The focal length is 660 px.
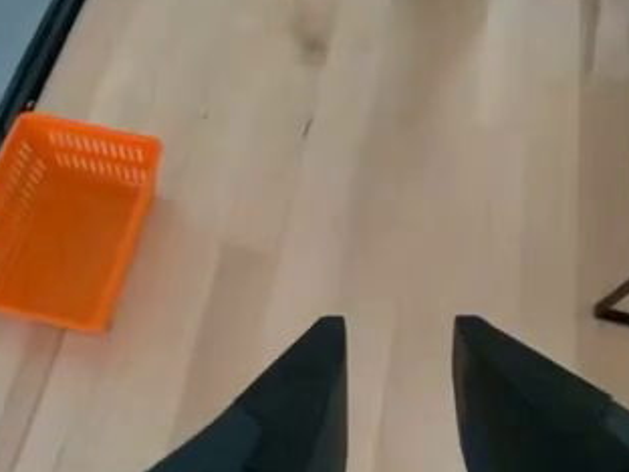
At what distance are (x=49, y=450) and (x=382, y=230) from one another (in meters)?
0.292

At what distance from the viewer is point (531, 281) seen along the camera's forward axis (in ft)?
1.700

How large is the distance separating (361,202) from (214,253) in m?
0.128

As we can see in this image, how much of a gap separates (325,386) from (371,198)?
1.542ft

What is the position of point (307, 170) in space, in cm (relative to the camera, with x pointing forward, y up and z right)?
(55.3, 5.6, -0.6)

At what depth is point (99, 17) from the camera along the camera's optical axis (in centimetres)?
61.8

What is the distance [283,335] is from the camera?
1.592 feet

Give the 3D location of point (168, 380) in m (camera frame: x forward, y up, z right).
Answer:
(0.465, -0.103, -0.104)

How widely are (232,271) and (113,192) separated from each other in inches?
4.71

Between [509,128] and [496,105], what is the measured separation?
2.6 centimetres

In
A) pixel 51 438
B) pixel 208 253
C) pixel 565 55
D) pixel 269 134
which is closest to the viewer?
pixel 51 438

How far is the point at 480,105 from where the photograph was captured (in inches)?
23.43

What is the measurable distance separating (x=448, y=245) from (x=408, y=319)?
7.5 cm

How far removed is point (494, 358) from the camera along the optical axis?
86mm

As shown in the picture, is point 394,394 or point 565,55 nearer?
point 394,394

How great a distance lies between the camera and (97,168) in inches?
20.54

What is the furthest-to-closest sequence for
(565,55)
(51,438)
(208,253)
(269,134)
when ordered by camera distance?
(565,55), (269,134), (208,253), (51,438)

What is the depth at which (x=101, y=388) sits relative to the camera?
460mm

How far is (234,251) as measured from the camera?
515 millimetres

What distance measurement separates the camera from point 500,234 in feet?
1.759

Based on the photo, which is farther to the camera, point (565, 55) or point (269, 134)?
point (565, 55)

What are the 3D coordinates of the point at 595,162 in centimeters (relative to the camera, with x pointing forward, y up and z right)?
(57.5, 6.6, 25.1)

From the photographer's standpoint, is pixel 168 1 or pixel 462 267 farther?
pixel 168 1
